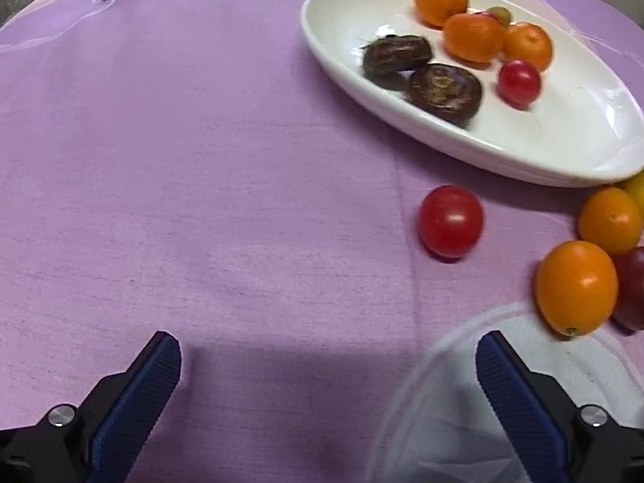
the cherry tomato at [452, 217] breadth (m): 0.027
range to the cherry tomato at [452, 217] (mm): 144
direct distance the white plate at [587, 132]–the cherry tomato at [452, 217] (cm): 16.4
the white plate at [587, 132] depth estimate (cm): 21.7
